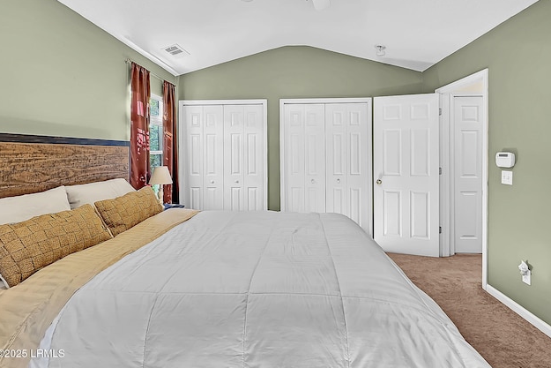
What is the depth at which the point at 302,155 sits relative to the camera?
189 inches

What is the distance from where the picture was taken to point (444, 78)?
407cm

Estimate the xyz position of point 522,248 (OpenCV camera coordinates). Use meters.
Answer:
(1.98, 0.52, 2.74)

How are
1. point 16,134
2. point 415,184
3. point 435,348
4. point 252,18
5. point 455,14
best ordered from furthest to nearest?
point 415,184 > point 252,18 > point 455,14 > point 16,134 > point 435,348

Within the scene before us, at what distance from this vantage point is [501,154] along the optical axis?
2.91 metres

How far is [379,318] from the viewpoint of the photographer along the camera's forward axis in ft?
4.19

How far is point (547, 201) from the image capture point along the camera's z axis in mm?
2450

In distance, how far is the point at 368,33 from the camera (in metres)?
3.86

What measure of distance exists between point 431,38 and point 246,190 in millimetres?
2932

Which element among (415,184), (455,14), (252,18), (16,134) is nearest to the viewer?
(16,134)

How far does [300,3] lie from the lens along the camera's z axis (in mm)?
3386

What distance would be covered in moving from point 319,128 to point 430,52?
1.61 m

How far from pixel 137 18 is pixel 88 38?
460mm

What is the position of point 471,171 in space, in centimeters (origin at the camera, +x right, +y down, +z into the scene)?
(252, -16, 440)

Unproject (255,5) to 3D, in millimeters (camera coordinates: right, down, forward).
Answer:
(-199, -1746, 3353)

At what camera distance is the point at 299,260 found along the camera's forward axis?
171 centimetres

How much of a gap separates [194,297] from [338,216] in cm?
177

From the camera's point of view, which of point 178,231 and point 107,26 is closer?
point 178,231

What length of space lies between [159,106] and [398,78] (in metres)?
3.25

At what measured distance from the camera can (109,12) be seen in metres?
2.91

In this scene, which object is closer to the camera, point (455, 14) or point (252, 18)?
point (455, 14)

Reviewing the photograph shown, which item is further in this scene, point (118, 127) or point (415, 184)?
point (415, 184)

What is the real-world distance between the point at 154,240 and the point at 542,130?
2817 mm
